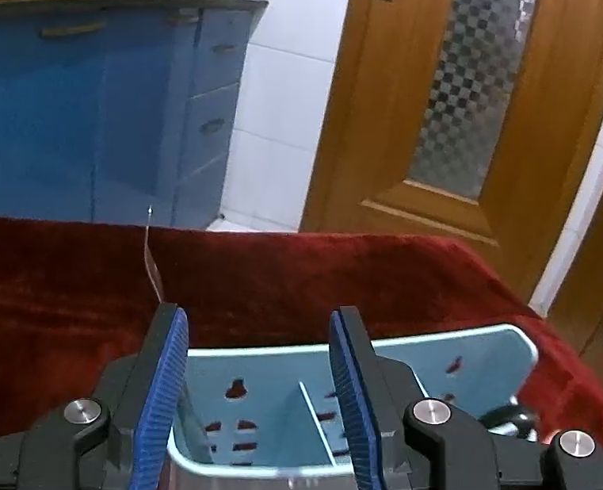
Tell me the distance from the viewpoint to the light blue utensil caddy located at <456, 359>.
25.5 cm
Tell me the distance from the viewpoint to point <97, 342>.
31.8 cm
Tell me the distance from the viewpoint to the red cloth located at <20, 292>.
33.6 cm
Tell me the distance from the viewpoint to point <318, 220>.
168.5 cm
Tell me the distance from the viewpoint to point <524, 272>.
157.4 cm
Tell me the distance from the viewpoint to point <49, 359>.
29.1 cm
